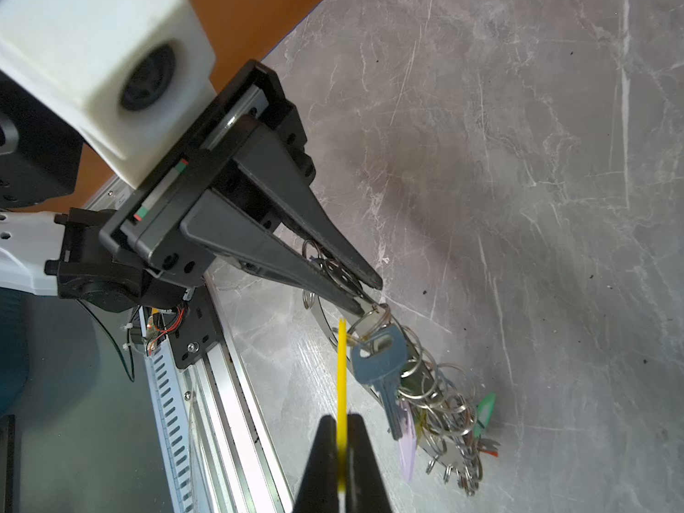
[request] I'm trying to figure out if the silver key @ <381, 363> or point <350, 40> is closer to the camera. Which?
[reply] It looks like the silver key @ <381, 363> is nearer.
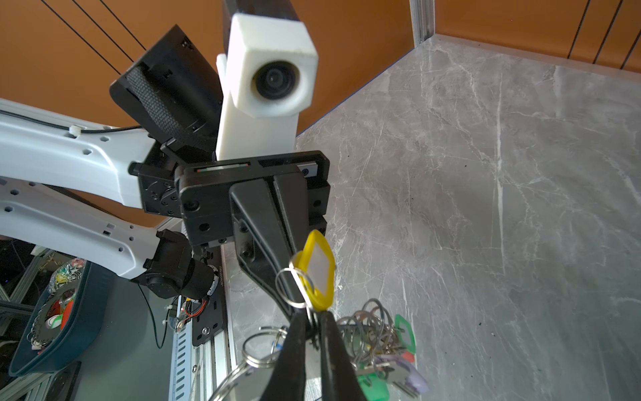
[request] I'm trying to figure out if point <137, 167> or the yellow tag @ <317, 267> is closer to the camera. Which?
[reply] It looks like the yellow tag @ <317, 267> is nearer.
